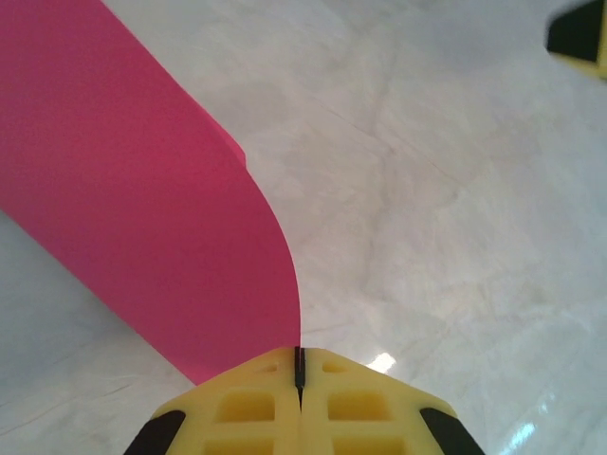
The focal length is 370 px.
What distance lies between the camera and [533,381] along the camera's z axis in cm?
24.4

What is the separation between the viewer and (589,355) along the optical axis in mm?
271

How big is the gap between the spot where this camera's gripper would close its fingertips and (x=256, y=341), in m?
0.062

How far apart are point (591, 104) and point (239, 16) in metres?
0.320

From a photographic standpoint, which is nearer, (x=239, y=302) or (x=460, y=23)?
(x=239, y=302)

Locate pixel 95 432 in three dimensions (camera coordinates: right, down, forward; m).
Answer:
(-0.080, 0.081, 0.146)

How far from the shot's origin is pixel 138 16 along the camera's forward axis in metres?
0.181

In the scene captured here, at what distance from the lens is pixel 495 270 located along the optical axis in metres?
0.247

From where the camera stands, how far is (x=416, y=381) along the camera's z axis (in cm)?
20.8

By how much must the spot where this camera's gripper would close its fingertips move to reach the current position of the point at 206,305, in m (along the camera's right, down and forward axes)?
(-0.039, -0.003, 0.062)

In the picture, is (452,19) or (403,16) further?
(452,19)

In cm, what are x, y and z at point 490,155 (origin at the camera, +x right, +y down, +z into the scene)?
(13.8, -5.2, 26.5)

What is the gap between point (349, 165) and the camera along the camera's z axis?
21.5 cm

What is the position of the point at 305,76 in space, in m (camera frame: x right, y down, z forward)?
(0.004, -0.088, 0.213)

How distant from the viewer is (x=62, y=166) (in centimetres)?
14.1

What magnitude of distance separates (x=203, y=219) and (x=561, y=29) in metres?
0.172

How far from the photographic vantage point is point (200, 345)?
0.157 m

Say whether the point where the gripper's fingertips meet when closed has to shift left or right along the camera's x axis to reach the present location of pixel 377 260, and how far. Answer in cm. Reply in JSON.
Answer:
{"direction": "right", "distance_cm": 4.4}

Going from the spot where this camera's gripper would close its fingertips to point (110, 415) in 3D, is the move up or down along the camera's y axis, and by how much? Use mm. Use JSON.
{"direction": "down", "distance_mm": 40}

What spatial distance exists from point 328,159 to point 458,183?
0.097 metres

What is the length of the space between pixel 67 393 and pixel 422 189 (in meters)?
0.211

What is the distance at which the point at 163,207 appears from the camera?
14.9 centimetres

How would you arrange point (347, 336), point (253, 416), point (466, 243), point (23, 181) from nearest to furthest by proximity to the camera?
point (253, 416) < point (23, 181) < point (347, 336) < point (466, 243)

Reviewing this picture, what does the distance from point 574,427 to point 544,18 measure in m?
0.329

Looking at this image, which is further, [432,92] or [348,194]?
[432,92]

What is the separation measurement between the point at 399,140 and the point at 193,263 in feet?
0.493

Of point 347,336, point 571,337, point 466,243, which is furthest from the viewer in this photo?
point 571,337
